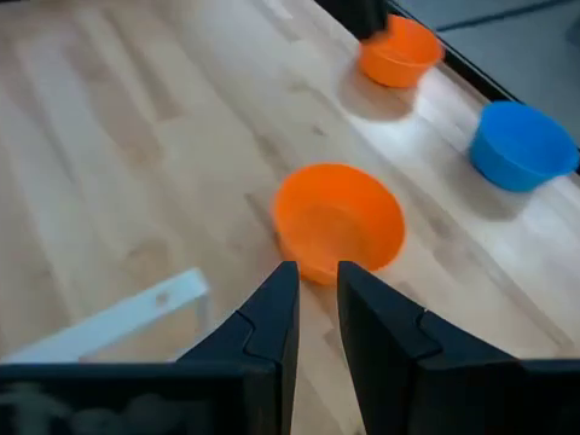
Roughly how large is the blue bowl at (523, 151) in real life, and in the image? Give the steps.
Physical span ≈ 11.3 cm
Opposite edges: (476, 134), (575, 168)
Span in the image = √((575 − 476)² + (168 − 134)²) = 105 px
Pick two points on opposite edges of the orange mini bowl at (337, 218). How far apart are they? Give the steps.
Physical span ≈ 11.3 cm
Opposite edges: (280, 238), (396, 200)
Span in the image = √((396 − 280)² + (238 − 200)²) = 122 px
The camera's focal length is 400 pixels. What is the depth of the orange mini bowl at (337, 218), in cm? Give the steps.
Distance from the camera = focal length × physical span ÷ span in the image = 400 × 11.3 ÷ 122 = 37.0 cm
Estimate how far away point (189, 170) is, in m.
0.402
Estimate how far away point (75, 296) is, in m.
0.312
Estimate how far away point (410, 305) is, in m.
0.079
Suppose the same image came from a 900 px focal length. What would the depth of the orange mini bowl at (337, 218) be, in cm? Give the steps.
Distance from the camera = focal length × physical span ÷ span in the image = 900 × 11.3 ÷ 122 = 83.4 cm
